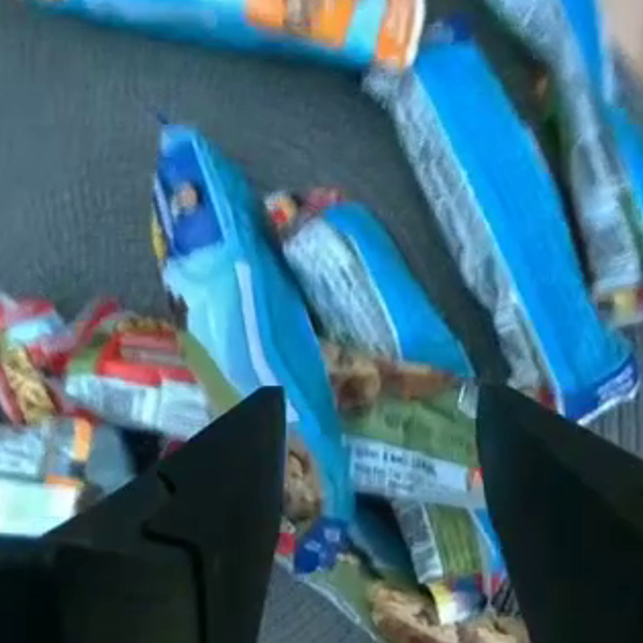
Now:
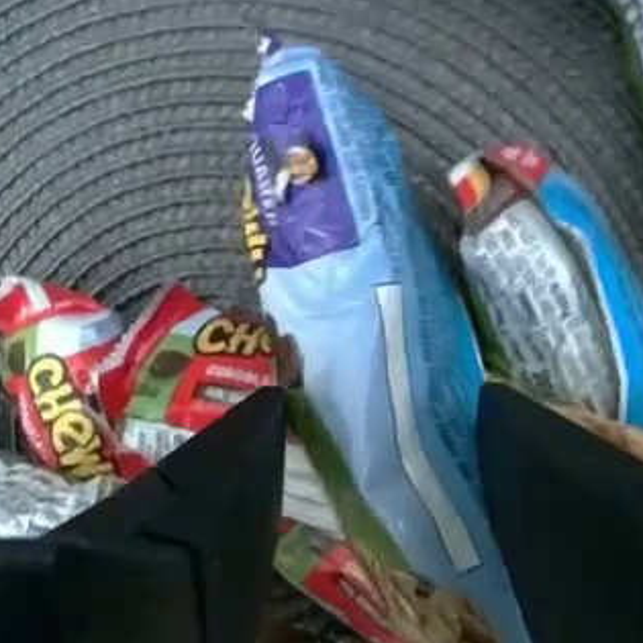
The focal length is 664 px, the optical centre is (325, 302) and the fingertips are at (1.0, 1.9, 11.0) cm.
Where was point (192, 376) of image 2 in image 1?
[114, 343]
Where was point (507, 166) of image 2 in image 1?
[308, 198]
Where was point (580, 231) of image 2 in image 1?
[353, 234]
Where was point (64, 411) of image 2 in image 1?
[26, 380]
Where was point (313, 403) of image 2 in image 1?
[194, 336]
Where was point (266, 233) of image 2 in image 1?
[166, 242]
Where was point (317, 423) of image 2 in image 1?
[198, 348]
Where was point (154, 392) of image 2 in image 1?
[87, 356]
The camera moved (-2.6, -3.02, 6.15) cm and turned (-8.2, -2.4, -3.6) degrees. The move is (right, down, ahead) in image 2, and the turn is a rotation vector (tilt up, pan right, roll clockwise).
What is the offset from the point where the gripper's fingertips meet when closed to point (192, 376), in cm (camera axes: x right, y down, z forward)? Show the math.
In image 1: (114, 343)
Lens distortion: small
Without the rotation = (114, 343) rotated by (8.2, 2.4, 3.6) degrees = (145, 236)
Shift in y = 236 − 376 = -140 px
Pixels from centre = 236 − 302 = -66 px
Depth = (focal length × move down − pixels from centre × move ahead) / shift = (664 × (-3.02) − (-66) × 6.15) / (-140) = (-2005.28 − (-405.9)) / (-140) = -1599.38 / (-140) = 11.4 cm
Right of the camera = (x − centre x) × depth / focal length = (192 − 325) × 11.4 / 664 = -2.3 cm
Down from the camera = (y − centre y) × depth / focal length = (376 − 302) × 11.4 / 664 = 1.3 cm
Offset = (right, down, depth) − fingertips = (-2.3, 1.3, 11.4) − (1.0, 1.9, 11.0) = (-3.3, -0.6, 0.4) cm
Between the fingers? maybe
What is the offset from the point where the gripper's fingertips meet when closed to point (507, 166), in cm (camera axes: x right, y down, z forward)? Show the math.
In image 1: (308, 198)
Lens distortion: small
Without the rotation = (308, 198) rotated by (8.2, 2.4, 3.6) degrees = (346, 98)
Shift in x = 346 − 507 = -161 px
Pixels from centre = 346 − 325 = 21 px
Depth = (focal length × move right − pixels from centre × move ahead) / shift = (664 × (-2.6) − 21 × 6.15) / (-161) = (-1726.4 − 129.15) / (-161) = -1855.55 / (-161) = 11.5 cm
Right of the camera = (x − centre x) × depth / focal length = (507 − 325) × 11.5 / 664 = 3.2 cm
Down from the camera = (y − centre y) × depth / focal length = (166 − 302) × 11.5 / 664 = -2.4 cm
Offset = (right, down, depth) − fingertips = (3.2, -2.4, 11.5) − (1.0, 1.9, 11.0) = (2.2, -4.3, 0.5) cm
Between the fingers? no
